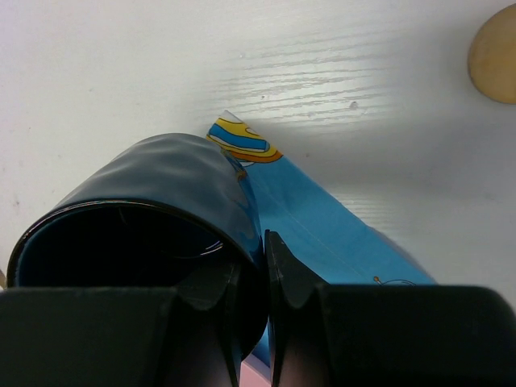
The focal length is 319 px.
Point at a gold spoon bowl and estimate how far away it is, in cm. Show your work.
Location: (493, 57)
Opposite edges: (491, 17), (491, 99)
Apparent size = 99 - 17 = 82 px
True size ≈ 3.5 cm
Depth = focal length · true size / apparent size = 319 · 3.5 / 82 = 13.6 cm
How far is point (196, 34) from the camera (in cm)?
19.7
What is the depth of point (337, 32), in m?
0.167
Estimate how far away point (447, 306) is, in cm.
3.2
